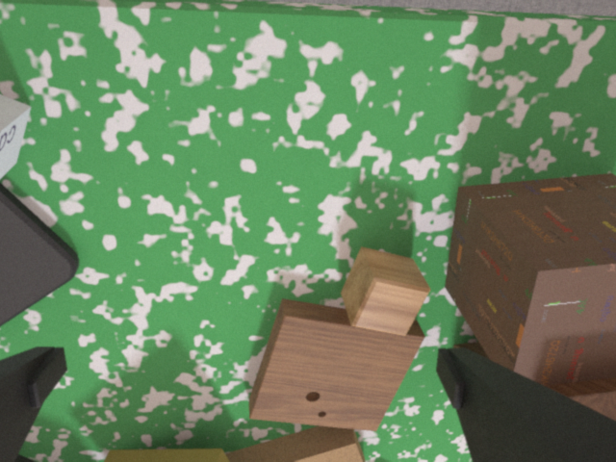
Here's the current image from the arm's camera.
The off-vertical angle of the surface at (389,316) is 90 deg.
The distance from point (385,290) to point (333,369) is 6.6 cm.
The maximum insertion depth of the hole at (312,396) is 0.5 cm.
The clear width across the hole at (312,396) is 0.8 cm.
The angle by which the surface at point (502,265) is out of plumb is 0 deg.
